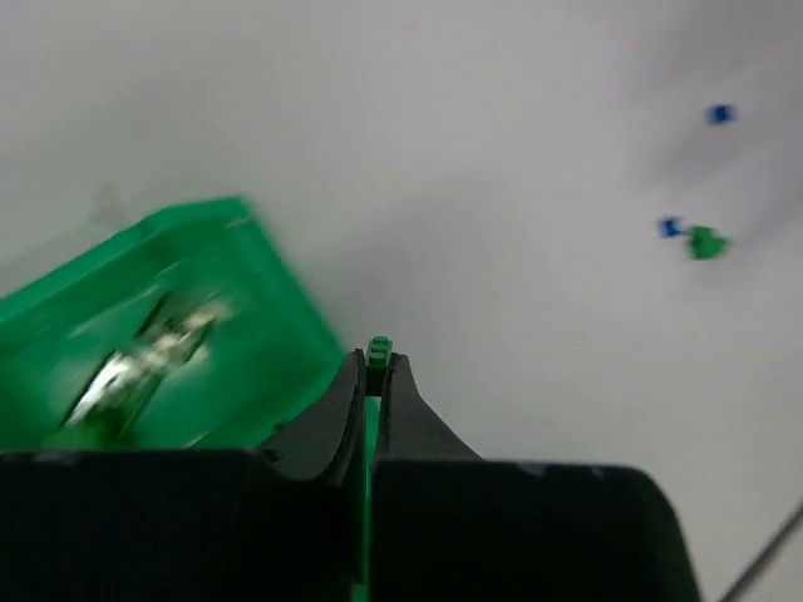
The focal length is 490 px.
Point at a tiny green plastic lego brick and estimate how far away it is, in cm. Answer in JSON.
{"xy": [707, 245], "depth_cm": 44.0}
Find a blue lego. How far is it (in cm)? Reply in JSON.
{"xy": [720, 113], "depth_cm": 46.3}
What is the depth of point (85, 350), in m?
0.28
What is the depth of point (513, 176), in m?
0.38
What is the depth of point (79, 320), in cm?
26.8
